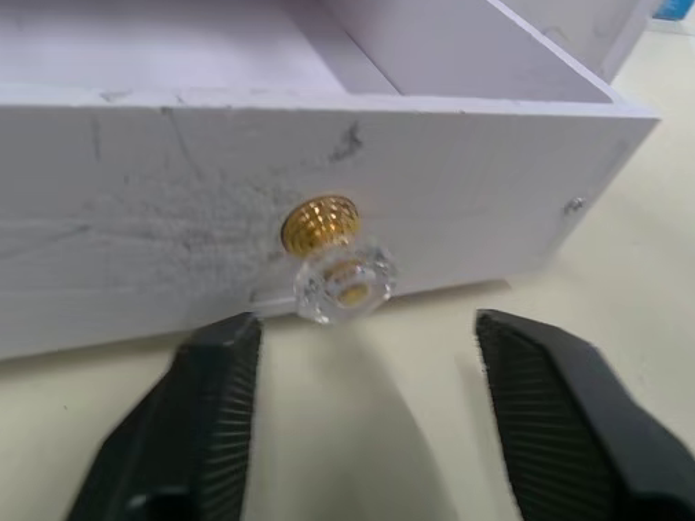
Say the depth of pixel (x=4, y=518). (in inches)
3in.
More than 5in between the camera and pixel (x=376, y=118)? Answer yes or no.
No.
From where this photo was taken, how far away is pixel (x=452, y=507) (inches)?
4in.
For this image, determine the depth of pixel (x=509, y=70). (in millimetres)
135mm.
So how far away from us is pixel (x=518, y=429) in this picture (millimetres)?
84mm.
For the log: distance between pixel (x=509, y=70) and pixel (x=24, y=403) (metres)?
0.13m.
